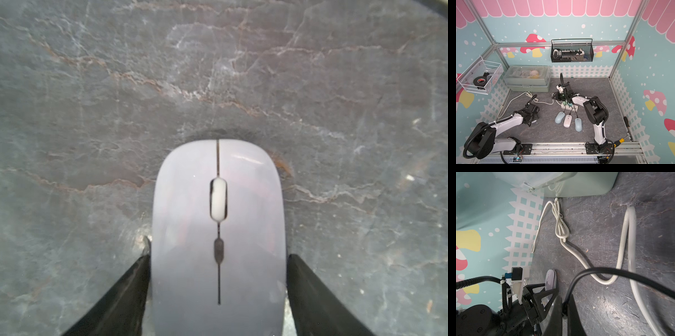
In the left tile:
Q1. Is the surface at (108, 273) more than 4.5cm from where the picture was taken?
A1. Yep

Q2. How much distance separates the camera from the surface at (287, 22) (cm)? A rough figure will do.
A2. 10cm

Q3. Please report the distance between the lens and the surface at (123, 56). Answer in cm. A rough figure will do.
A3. 9cm

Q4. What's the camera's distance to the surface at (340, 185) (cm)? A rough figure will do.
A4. 10cm

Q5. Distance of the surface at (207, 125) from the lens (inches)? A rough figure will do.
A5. 4in

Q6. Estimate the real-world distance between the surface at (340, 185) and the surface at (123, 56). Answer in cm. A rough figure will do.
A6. 13cm

